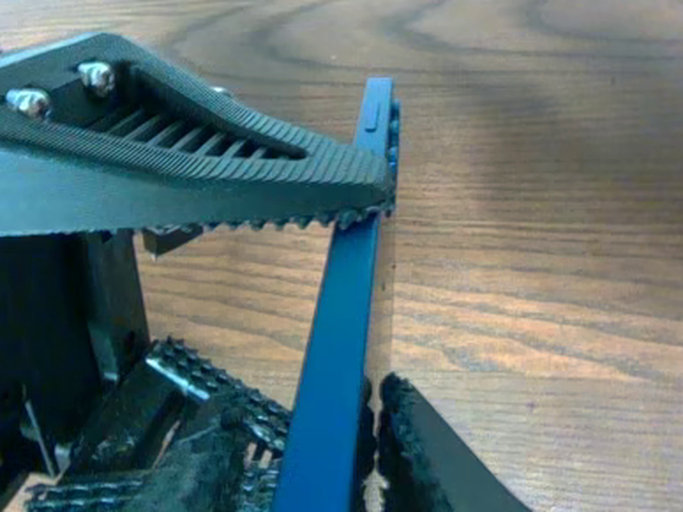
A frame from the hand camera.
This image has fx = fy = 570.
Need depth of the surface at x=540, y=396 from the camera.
33.2 centimeters.
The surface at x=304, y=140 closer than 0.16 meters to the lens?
Yes.
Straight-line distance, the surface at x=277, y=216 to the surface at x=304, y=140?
1.9 centimeters.
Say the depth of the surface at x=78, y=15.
51.2 centimeters.
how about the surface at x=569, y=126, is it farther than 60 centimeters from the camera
No.
